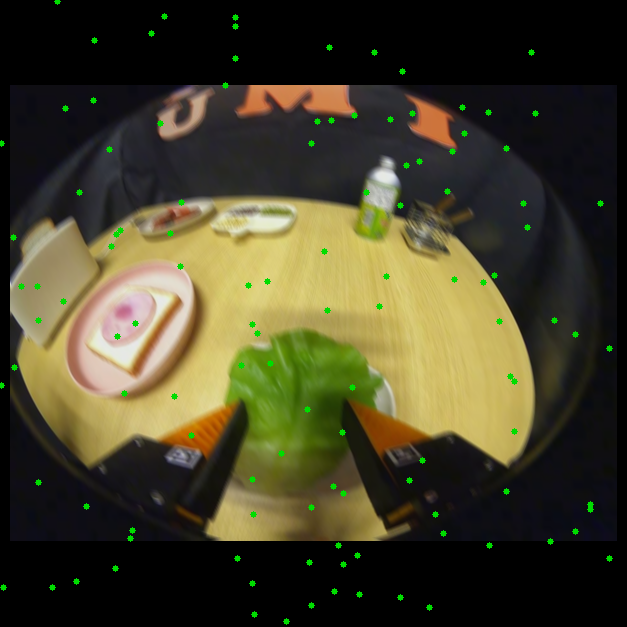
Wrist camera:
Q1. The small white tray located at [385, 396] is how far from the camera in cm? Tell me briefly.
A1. About 16 cm from the camera.

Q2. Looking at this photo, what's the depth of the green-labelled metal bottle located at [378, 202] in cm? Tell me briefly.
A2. It's roughly 30 cm from the lens.

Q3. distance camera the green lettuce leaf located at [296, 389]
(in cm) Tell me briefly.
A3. 13 cm.

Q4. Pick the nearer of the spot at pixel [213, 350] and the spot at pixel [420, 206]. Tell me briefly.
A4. That would be the spot at pixel [213, 350].

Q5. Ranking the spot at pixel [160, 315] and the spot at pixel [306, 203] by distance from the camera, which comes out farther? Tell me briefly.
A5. The spot at pixel [306, 203] is further.

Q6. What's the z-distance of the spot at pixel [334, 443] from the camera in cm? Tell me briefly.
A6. It's roughly 12 cm from the lens.

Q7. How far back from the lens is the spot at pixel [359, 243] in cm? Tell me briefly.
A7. I'd say 36 cm.

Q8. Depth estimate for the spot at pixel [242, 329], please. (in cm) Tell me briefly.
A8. Roughly 21 cm.

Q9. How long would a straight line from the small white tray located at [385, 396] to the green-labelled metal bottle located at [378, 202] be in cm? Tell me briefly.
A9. I'd say 34 cm.

